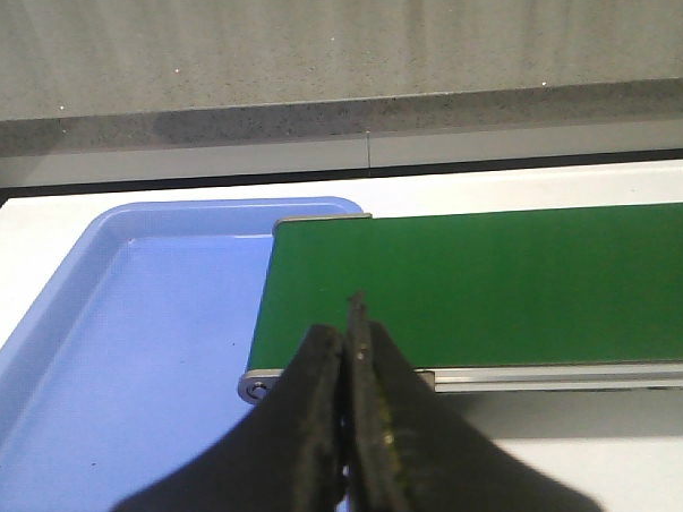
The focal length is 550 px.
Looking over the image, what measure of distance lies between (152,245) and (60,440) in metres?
0.213

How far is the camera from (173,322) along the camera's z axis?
0.464 m

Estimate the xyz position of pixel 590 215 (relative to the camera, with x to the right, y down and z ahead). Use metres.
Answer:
(0.189, -0.031, 0.422)

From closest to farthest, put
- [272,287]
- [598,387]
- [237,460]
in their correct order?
[237,460]
[598,387]
[272,287]

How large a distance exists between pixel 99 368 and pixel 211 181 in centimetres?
26.8

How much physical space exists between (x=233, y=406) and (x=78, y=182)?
1.263 ft

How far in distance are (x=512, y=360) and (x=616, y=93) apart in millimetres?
353

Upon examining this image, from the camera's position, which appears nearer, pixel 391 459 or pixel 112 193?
pixel 391 459

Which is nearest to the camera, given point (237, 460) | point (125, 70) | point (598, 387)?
point (237, 460)

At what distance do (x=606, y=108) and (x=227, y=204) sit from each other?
0.389 m

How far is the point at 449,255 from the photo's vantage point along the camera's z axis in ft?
1.317

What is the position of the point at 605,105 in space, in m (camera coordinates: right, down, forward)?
(0.263, -0.150, 0.550)

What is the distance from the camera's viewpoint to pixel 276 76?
2.036 ft

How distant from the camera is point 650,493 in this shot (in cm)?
32.7

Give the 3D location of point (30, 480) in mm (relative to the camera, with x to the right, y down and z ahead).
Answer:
(-197, 142, 362)

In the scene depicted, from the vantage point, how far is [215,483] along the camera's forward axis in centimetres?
6.5

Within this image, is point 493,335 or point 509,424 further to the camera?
point 509,424

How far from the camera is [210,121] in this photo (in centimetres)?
58.4

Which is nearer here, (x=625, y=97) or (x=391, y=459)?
(x=391, y=459)

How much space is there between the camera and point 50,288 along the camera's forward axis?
1.528ft

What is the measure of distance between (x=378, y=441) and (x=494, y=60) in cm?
60.8

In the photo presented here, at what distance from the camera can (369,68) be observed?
622 millimetres

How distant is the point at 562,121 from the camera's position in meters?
0.567
